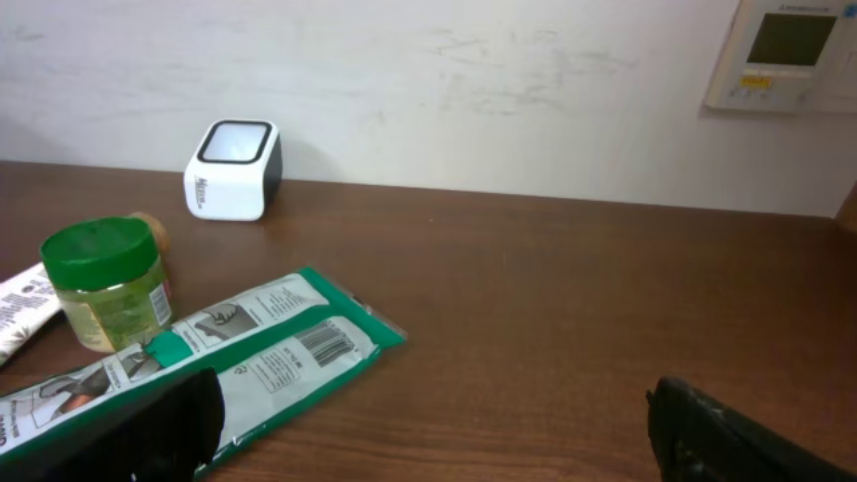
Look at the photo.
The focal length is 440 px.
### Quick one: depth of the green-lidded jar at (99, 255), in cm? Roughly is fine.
Measured from the camera, the green-lidded jar at (99, 255) is 29 centimetres away.

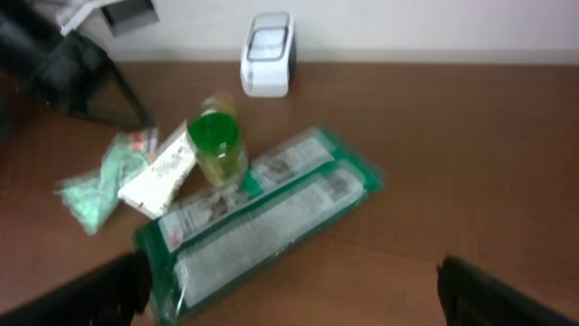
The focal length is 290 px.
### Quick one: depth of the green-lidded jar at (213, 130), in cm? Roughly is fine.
Measured from the camera, the green-lidded jar at (213, 130) is 37 centimetres away.

